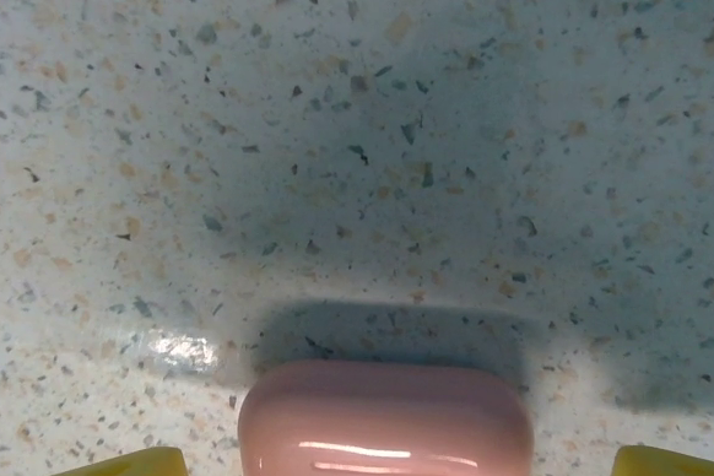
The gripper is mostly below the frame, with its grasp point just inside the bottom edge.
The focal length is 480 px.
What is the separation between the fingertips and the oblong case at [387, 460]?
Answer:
roughly 0.2 in
